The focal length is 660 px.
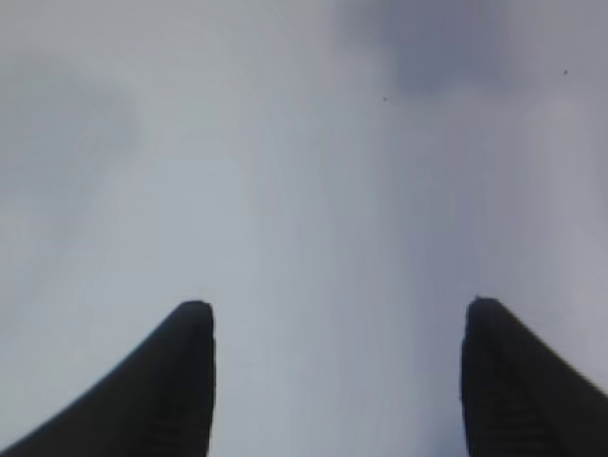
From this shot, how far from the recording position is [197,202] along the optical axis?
0.301 metres

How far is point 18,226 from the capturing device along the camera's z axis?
0.300 meters

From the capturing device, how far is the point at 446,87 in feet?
0.976

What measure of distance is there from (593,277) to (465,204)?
6.9cm

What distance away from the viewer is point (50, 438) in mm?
79

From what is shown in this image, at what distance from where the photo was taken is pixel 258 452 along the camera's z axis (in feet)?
1.023

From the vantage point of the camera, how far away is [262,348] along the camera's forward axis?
12.10 inches

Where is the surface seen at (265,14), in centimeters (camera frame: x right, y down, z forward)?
(-1.7, -9.6, 29.3)

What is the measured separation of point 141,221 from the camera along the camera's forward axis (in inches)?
11.85

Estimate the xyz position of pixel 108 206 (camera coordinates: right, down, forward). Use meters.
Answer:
(-0.087, -0.010, 0.300)

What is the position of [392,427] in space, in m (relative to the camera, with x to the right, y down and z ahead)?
(0.041, 0.090, 0.312)

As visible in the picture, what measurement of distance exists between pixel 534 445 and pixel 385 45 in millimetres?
235

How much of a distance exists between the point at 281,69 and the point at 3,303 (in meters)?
0.160

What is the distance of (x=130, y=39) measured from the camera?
0.961 ft

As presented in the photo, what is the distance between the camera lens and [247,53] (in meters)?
0.295

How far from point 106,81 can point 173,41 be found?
3.5 centimetres

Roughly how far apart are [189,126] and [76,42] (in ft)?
0.201

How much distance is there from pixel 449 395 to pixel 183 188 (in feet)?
0.504
